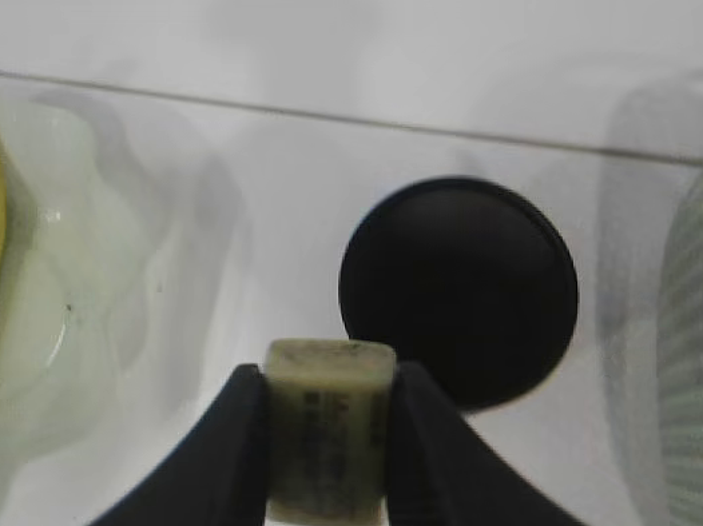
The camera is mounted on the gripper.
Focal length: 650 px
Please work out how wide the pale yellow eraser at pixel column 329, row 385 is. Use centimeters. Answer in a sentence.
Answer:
The estimated width of the pale yellow eraser at pixel column 329, row 385 is 1.9 cm.
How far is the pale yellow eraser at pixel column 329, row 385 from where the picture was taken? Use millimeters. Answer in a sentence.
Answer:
Seen from the camera, the pale yellow eraser at pixel column 329, row 385 lies at a depth of 105 mm.
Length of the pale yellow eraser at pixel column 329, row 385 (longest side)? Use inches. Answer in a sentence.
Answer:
From one end to the other, the pale yellow eraser at pixel column 329, row 385 is roughly 1.3 in.
